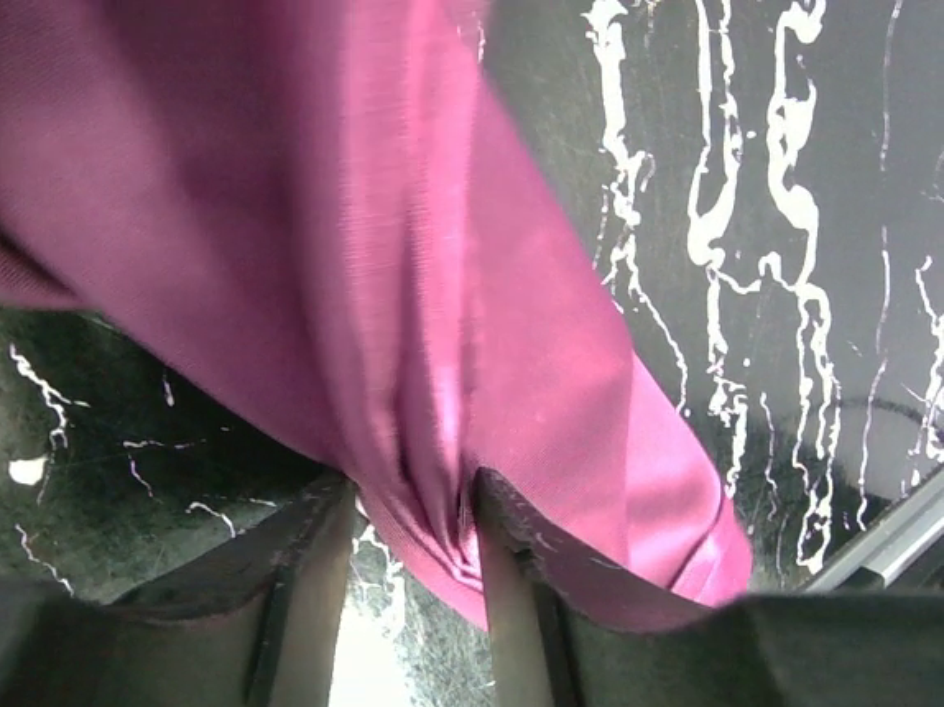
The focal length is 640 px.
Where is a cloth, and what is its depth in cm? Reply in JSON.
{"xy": [291, 189], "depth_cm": 11.9}
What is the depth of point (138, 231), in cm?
11.2
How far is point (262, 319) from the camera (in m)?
0.124
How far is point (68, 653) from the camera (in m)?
0.037
